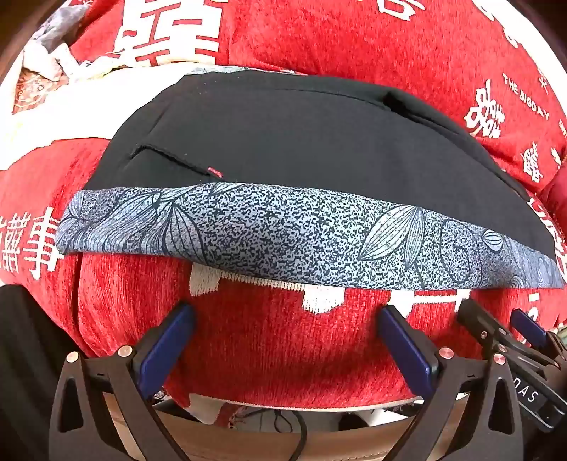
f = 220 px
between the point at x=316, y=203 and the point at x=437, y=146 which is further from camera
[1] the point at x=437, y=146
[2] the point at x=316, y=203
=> 1
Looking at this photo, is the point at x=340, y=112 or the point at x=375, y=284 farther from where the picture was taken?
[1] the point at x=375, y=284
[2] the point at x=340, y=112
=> 2
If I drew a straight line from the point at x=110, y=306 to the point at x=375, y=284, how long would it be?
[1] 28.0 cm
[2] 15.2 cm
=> 2
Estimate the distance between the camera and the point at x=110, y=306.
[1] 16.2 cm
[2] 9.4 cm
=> 2
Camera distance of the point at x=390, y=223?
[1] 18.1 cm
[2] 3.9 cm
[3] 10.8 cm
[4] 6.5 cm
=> 3
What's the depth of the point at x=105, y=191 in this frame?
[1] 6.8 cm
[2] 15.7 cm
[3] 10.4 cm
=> 3
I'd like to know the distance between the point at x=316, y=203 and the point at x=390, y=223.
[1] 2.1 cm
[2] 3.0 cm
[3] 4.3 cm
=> 3
